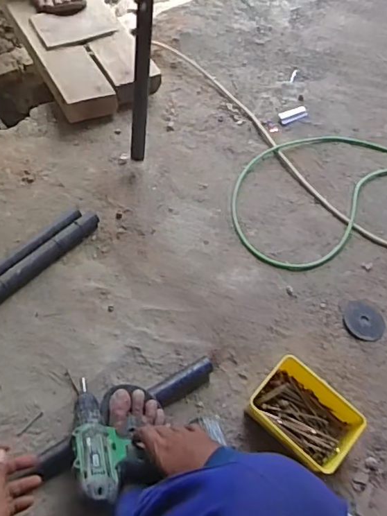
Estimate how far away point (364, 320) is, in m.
0.936
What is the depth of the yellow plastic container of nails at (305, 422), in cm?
81.2
